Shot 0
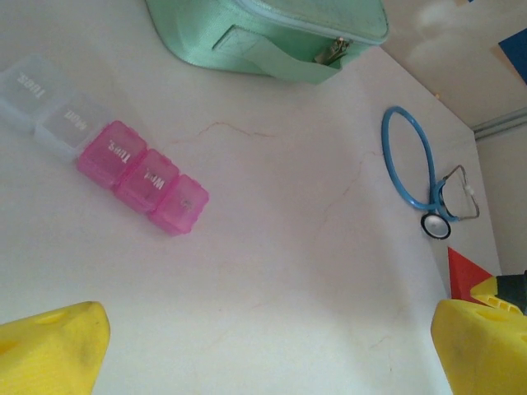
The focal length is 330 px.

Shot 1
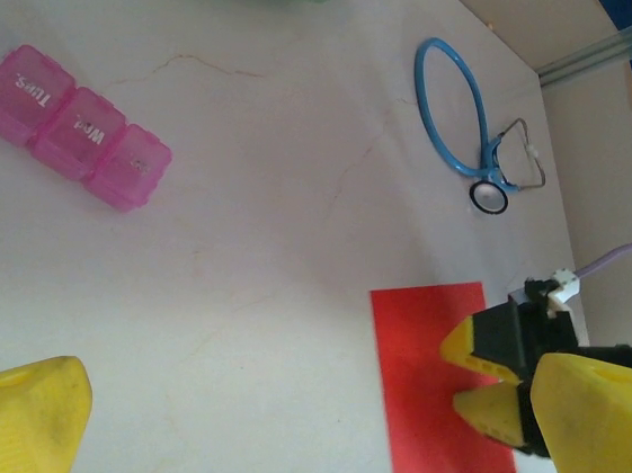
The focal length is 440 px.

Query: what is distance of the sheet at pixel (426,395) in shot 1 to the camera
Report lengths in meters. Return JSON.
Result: {"estimate_m": 0.379}
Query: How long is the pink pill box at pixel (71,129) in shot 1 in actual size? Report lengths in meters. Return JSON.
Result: {"estimate_m": 0.042}
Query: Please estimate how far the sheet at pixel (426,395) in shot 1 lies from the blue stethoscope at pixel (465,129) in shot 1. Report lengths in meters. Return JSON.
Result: {"estimate_m": 0.327}
